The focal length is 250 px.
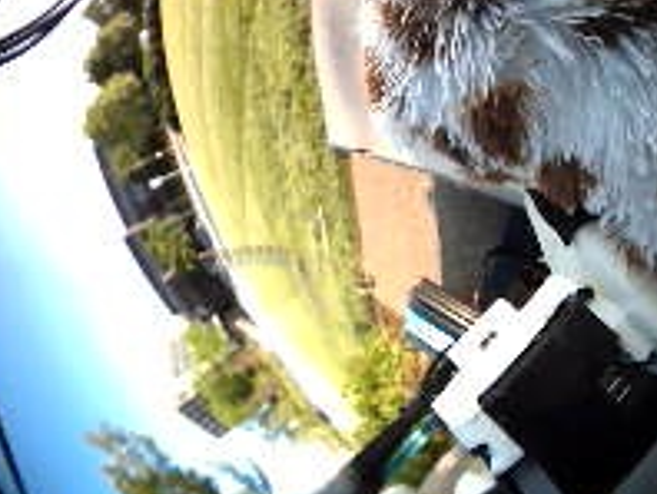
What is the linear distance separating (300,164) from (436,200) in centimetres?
132.3

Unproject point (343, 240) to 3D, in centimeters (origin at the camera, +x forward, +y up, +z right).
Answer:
(210.1, 5.5, 12.0)

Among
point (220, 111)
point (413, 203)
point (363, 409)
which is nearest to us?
point (413, 203)

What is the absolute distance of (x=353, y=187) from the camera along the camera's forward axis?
5.530 ft

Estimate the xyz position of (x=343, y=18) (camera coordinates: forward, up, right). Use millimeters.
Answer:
(434, 504, 3)

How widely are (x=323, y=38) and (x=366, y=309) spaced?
2308 mm

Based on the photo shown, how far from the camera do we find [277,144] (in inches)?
91.47

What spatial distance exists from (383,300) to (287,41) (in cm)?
216.7

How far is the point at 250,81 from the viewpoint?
2.201m

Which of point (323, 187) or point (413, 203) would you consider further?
point (323, 187)

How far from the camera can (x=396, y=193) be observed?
1.369 m

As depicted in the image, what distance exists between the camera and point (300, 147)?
6.479 feet

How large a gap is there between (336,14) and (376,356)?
2274 millimetres

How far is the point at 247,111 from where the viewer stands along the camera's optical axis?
2.591 meters

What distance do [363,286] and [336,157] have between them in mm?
1219

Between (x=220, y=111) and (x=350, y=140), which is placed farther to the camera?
(x=220, y=111)

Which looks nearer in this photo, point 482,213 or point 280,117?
point 482,213

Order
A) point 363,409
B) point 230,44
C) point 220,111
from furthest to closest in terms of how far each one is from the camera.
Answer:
point 220,111 > point 230,44 > point 363,409

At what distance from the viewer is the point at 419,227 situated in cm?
133.7

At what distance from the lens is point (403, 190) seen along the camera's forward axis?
1315mm

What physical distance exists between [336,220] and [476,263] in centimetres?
116.2

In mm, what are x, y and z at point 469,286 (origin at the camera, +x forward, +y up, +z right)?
(1224, -227, 759)

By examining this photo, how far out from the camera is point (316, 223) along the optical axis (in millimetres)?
2376
